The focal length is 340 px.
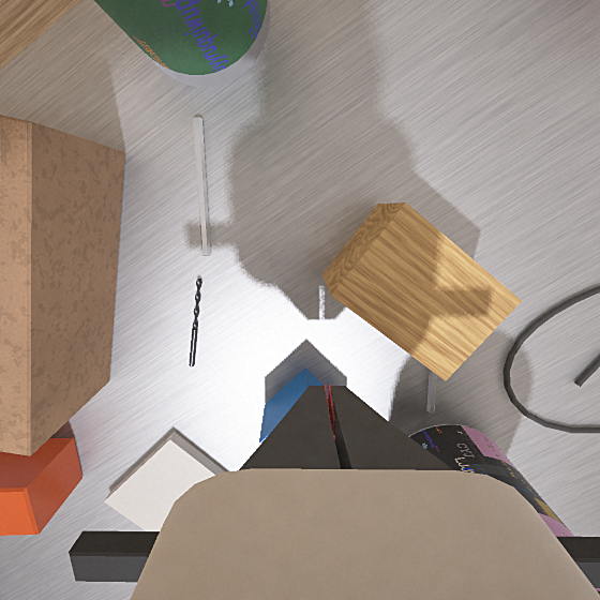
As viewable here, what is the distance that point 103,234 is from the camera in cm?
15.3

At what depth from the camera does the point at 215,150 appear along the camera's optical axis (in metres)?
0.159

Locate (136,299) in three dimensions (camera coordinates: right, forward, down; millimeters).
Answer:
(-85, 177, 0)

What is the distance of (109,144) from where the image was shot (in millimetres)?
157

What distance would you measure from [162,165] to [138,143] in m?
0.014

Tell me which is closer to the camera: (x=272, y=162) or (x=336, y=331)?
(x=272, y=162)

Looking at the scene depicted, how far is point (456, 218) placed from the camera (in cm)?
16.9

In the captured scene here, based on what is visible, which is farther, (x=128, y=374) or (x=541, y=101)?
(x=128, y=374)

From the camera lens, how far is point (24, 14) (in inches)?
17.39

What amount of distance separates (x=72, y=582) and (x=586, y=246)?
0.370 metres

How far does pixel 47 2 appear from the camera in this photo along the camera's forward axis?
447mm

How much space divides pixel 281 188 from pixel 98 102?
89mm

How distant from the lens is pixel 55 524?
8.41 inches

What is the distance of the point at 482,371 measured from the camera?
19.1cm

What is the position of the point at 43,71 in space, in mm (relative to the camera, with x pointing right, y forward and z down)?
(-112, 149, -100)

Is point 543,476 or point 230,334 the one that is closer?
point 230,334

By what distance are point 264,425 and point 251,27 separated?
170mm
